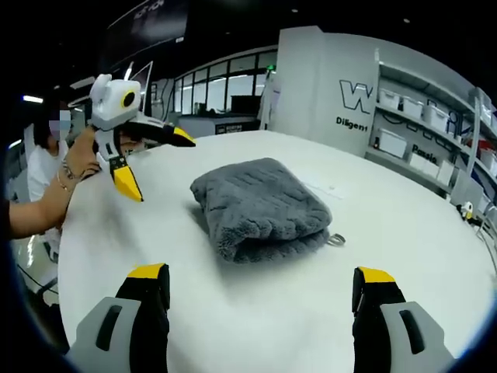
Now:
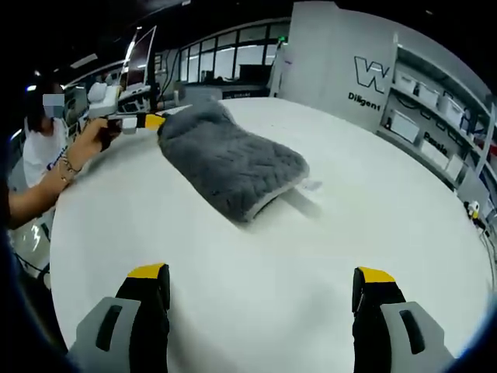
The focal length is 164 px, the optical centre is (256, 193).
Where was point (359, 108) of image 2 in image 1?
[347, 131]
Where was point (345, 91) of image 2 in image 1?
[333, 116]
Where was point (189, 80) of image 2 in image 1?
[182, 111]
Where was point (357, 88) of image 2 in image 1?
[344, 112]
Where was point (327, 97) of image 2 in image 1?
[316, 124]
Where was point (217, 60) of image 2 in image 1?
[209, 91]
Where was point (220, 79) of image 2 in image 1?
[213, 111]
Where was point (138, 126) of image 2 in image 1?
moved
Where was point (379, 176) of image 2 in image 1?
[362, 199]
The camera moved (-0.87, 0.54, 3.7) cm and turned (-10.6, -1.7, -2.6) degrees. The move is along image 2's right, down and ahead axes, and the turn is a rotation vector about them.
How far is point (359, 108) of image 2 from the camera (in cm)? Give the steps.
Same point in image 1: (347, 131)
Lens distortion: too large to triangulate
Estimated depth ≈ 183.2 cm
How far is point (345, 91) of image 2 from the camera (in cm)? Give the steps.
Same point in image 1: (333, 116)
Lens distortion: too large to triangulate
Estimated depth ≈ 183.1 cm
